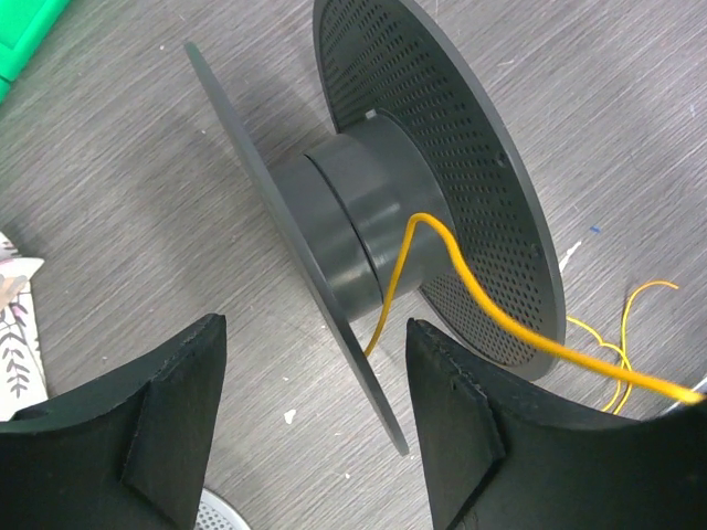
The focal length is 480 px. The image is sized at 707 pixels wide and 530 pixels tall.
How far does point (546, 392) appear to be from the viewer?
0.089 metres

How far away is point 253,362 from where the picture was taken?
326 millimetres

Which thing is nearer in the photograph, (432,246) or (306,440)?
(432,246)

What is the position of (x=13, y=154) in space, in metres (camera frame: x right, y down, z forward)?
(-0.213, -0.070, 0.284)

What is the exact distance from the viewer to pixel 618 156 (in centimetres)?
36.1

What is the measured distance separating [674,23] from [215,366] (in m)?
0.408

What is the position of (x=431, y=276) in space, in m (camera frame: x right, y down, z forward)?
(0.035, 0.005, 0.221)

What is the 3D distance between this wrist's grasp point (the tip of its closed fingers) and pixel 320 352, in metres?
0.191

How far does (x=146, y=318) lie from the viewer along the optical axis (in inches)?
12.18

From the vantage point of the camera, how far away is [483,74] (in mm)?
336

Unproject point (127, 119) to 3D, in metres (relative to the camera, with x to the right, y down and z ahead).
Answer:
(-0.144, -0.093, 0.295)

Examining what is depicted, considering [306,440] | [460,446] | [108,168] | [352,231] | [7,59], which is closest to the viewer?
[460,446]

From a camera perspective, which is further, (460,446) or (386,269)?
(386,269)

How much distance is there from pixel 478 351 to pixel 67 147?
10.77 inches

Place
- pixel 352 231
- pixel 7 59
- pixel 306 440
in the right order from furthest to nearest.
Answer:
pixel 306 440
pixel 7 59
pixel 352 231

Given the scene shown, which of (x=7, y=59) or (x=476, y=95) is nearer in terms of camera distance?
(x=476, y=95)

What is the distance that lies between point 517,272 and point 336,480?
24.7cm

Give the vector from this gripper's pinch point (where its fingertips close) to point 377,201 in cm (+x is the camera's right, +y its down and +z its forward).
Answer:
(2.1, -4.4, 4.3)

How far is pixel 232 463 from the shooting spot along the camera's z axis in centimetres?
33.0

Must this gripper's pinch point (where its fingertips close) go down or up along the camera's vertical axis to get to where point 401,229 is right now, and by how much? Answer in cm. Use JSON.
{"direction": "up", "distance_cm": 3.3}

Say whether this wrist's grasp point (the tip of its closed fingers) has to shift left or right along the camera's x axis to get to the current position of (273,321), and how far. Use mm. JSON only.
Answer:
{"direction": "left", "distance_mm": 43}

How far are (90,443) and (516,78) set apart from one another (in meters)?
0.353

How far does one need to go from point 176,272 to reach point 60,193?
8.8 cm

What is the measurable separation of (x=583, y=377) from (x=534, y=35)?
253mm

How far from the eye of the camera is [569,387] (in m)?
0.373

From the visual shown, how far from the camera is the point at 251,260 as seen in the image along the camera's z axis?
319 mm

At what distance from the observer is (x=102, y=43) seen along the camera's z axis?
11.33 inches
